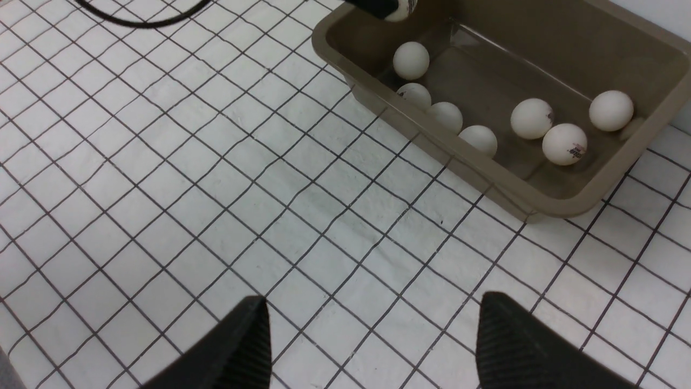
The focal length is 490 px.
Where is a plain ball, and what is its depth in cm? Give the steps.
Pixel: (411, 57)
Endpoints: (411, 41), (411, 80)
Size in pixels = 80 - 41 = 39 px
True size ~ 4.1 cm
Depth = focal length * true size / size in pixels = 490 * 4.1 / 39 = 51.5 cm
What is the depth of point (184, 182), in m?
0.51
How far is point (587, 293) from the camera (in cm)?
43.4
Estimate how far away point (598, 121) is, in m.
0.50
